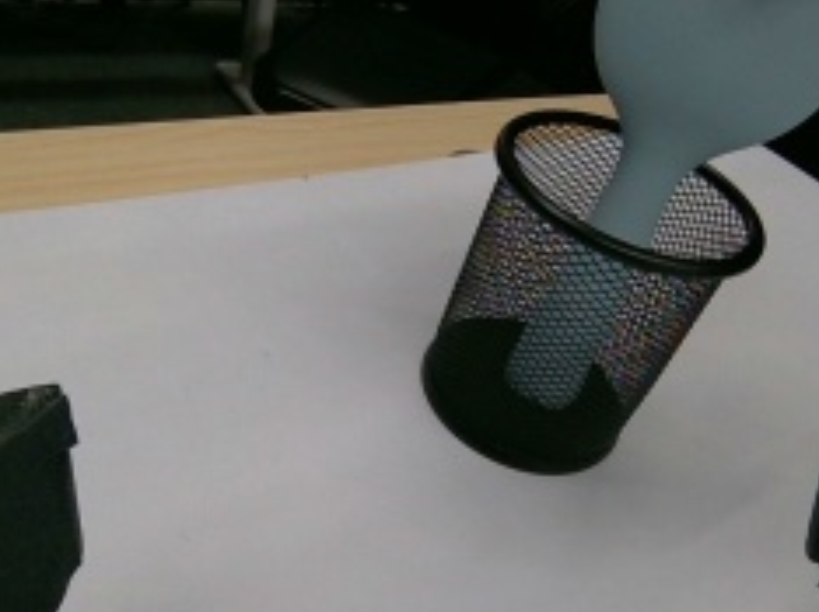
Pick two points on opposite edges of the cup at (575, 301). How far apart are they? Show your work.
Actual span ≈ 7.4 cm
Edge pixels: (470, 249), (674, 350)
Span in pixels = √((674 − 470)² + (350 − 249)²) = 228 px
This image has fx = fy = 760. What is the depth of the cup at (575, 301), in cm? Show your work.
Distance = focal length × actual span / span in pixels = 760 × 7.4 / 228 = 24.7 cm
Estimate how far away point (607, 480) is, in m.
0.288
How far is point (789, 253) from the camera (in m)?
0.464
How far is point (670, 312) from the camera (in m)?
0.231
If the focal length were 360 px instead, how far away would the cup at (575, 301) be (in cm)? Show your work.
Distance = focal length × actual span / span in pixels = 360 × 7.4 / 228 = 11.7 cm
